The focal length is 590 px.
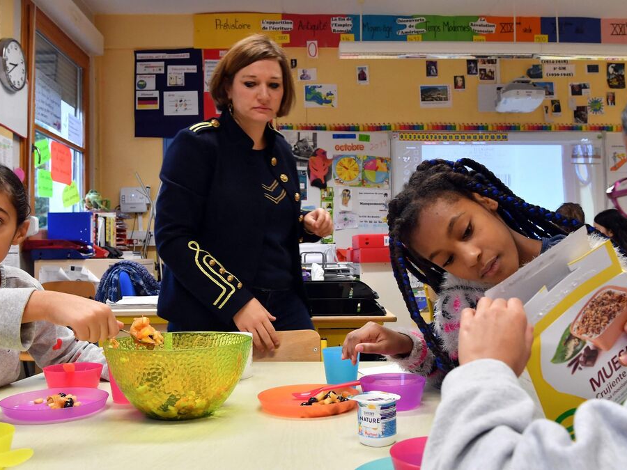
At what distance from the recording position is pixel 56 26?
4.19 m

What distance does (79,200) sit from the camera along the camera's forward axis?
4.62 m

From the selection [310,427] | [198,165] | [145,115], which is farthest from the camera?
[145,115]

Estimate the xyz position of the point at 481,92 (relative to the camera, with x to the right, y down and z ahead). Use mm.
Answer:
(1440, -1222, 5045)

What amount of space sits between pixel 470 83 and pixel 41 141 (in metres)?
3.42

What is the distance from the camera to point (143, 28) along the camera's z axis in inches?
193

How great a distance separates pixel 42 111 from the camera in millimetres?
4029

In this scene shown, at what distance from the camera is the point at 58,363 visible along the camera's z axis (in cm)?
129

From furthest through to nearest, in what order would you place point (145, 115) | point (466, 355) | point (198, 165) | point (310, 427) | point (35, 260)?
point (145, 115) > point (35, 260) > point (198, 165) > point (310, 427) > point (466, 355)

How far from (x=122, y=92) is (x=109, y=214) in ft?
3.91

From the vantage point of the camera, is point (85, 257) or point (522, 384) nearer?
point (522, 384)

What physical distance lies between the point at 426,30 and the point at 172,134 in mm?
2320

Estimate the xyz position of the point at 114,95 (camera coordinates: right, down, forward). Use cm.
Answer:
(-164, -116, 488)

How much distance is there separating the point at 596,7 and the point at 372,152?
7.25 ft

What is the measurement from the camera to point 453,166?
1.40 m

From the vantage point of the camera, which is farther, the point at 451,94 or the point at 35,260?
the point at 451,94

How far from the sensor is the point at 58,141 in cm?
426

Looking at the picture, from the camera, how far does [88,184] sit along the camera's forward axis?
4.75 meters

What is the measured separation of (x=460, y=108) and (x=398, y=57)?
1190 mm

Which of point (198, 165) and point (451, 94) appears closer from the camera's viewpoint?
point (198, 165)

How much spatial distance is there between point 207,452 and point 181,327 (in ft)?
2.83

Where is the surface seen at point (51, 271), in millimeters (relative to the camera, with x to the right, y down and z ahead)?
(-1624, 225, 3662)

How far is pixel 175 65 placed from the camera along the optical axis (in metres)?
4.87
